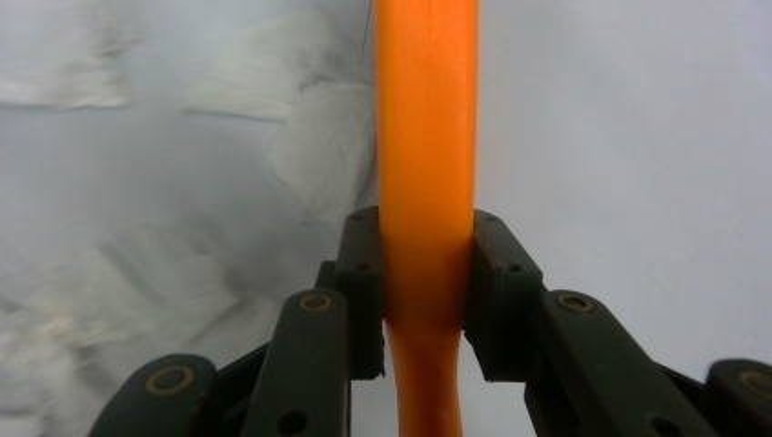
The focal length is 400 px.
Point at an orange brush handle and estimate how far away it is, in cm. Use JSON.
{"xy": [426, 28], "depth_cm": 7.7}
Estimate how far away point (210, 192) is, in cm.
14.7
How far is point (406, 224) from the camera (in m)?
0.087
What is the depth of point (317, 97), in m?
0.145
